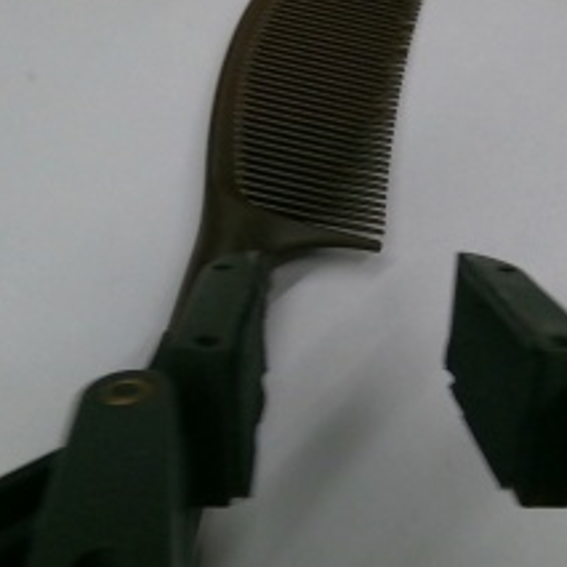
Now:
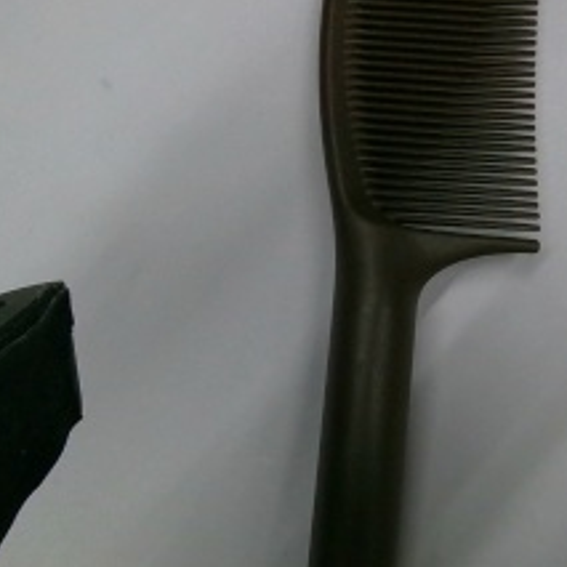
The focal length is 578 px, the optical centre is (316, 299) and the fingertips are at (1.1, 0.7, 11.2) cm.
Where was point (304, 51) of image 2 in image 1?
[213, 66]
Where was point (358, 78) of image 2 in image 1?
[252, 74]
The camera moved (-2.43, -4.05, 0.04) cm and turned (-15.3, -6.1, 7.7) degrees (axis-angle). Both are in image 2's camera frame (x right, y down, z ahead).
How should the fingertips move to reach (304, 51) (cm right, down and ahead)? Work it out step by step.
In image 1: (213, 66)
Lens distortion: small
With the camera's turn undone = (213, 66) rotated by (15.3, 6.1, -7.7) degrees = (219, -118)
Parallax in y = -118 − 51 = -169 px
Pixels from centre = -118 − 299 = -417 px
Depth = (focal length × move down − pixels from centre × move ahead) ÷ parallax = (578 × (-4.05) − (-417) × 0.04) ÷ (-169) = (-2340.9 − (-16.68)) ÷ (-169) = -2324.22 ÷ (-169) = 13.8 cm
Right of the camera = (x − centre x) × depth ÷ focal length = (304 − 316) × 13.8 ÷ 578 = -0.3 cm
Down from the camera = (y − centre y) × depth ÷ focal length = (51 − 299) × 13.8 ÷ 578 = -5.9 cm
From the fingertips = (right, down, depth) − fingertips = (-0.3, -5.9, 13.8) − (1.1, 0.7, 11.2) = (-1.4, -6.6, 2.6) cm
Between the fingers? no
